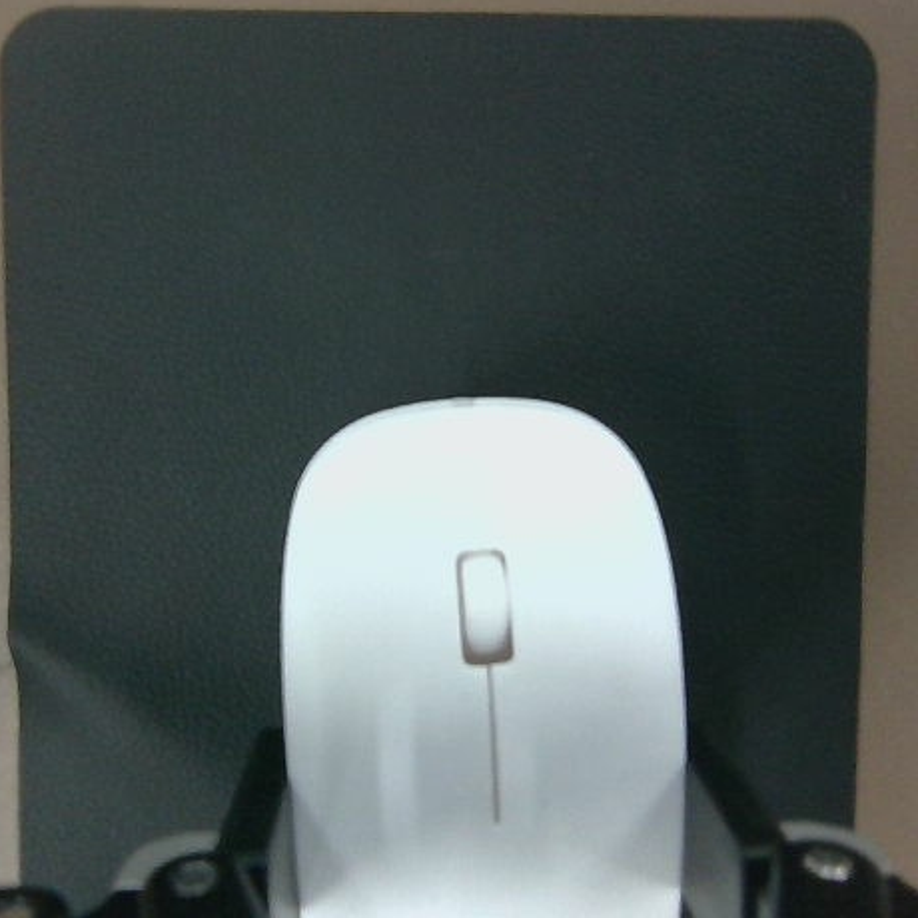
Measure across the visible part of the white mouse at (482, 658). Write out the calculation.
Physical size ≈ 5.9 cm
Edge pixels: (282, 658), (681, 658)
Size in the image = 681 - 282 = 399 px
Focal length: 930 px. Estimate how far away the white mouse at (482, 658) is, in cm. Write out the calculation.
Depth = focal length × physical size / size in the image = 930 × 5.9 / 399 = 13.8 cm
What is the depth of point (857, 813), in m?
0.19
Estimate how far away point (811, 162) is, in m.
0.18
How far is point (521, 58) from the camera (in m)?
0.18
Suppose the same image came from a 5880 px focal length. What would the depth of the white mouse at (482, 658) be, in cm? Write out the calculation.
Depth = focal length × physical size / size in the image = 5880 × 5.9 / 399 = 86.9 cm
